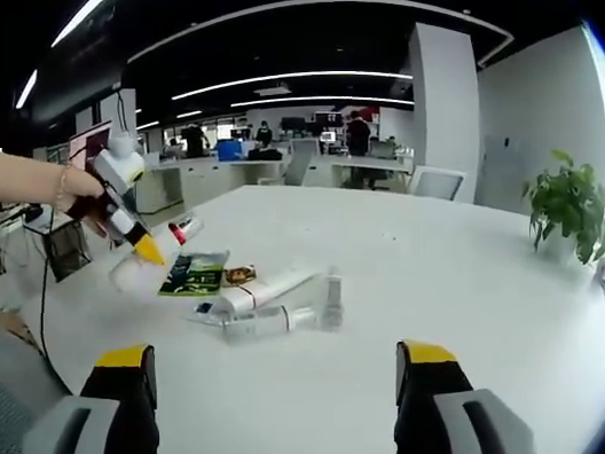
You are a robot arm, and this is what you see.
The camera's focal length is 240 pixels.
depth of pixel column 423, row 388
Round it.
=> Measured from the camera, pixel column 423, row 388 is 7 cm away.
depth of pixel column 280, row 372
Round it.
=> Measured from the camera, pixel column 280, row 372 is 24 cm away.
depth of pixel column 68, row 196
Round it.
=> Measured from the camera, pixel column 68, row 196 is 21 cm away.
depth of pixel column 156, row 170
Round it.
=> Measured from the camera, pixel column 156, row 170 is 324 cm away.
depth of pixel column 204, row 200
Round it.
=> Measured from the camera, pixel column 204, row 200 is 284 cm away.
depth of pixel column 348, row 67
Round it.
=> Measured from the camera, pixel column 348, row 67 is 410 cm away.
